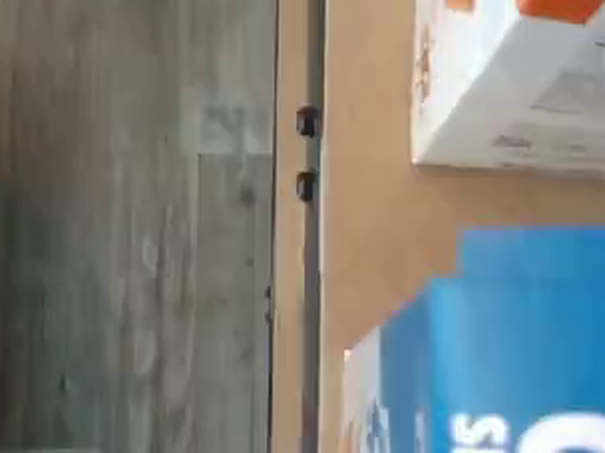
Comparing how far the spot at pixel [267, 356] and the spot at pixel [472, 181] are from the camera, the nearer is the spot at pixel [472, 181].
The z-distance from the camera to the spot at pixel [54, 60] is 1051 mm.
The spot at pixel [566, 205] sits 315 mm from the camera.
